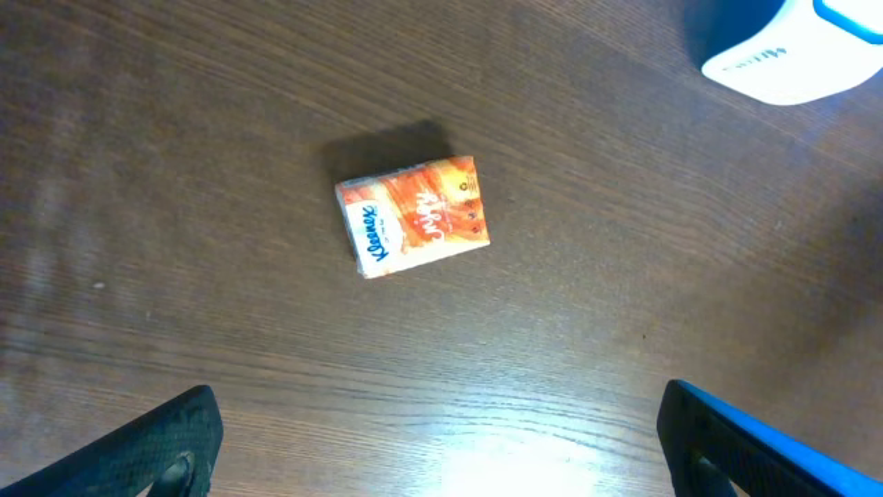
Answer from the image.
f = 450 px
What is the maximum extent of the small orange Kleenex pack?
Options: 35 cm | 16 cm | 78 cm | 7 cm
7 cm
